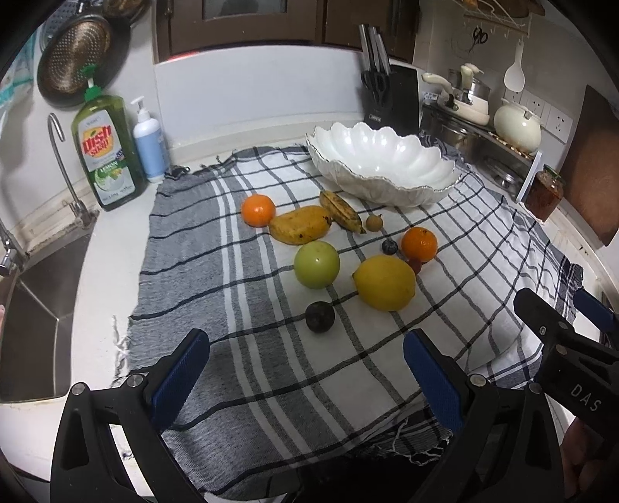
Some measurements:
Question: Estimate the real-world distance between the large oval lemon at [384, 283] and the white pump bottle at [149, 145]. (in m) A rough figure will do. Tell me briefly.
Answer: About 0.47 meters apart.

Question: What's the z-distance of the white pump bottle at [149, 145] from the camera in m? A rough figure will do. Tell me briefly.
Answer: Maybe 0.34 meters.

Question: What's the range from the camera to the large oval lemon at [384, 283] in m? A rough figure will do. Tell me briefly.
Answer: About 0.21 meters.

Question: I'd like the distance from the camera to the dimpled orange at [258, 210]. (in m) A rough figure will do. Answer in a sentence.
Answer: That's 0.30 meters.

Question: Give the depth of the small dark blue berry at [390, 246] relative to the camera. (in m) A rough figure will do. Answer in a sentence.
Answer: It's about 0.28 meters away.

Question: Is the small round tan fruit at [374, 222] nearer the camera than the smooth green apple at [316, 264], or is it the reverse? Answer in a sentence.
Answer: The smooth green apple sits closer.

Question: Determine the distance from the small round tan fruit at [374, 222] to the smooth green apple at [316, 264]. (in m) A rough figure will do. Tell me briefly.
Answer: About 0.13 meters, straight-line.

